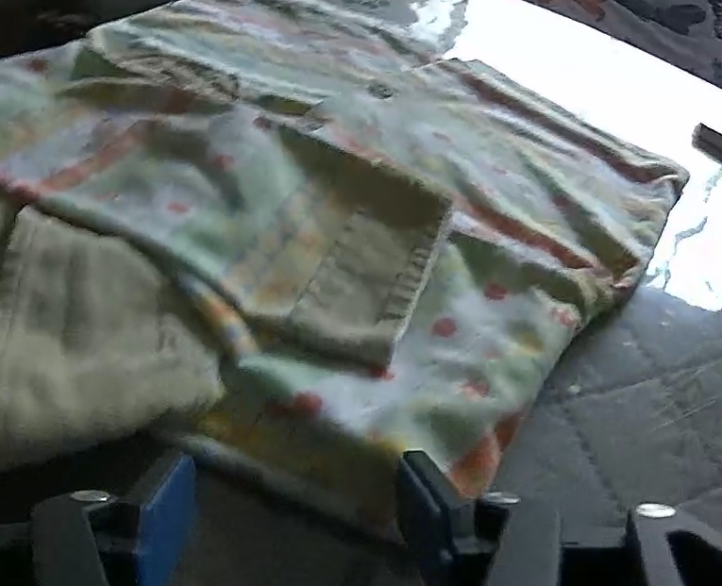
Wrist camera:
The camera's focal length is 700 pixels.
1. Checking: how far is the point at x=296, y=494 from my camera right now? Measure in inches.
~7.2 in
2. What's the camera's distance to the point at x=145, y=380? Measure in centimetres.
~17.9 cm
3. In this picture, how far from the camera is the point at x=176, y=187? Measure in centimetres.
~24.9 cm
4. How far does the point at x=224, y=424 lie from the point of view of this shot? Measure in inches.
~7.6 in
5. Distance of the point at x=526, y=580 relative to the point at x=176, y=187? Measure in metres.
~0.208 m
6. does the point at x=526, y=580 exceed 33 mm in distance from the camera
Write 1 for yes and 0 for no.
1
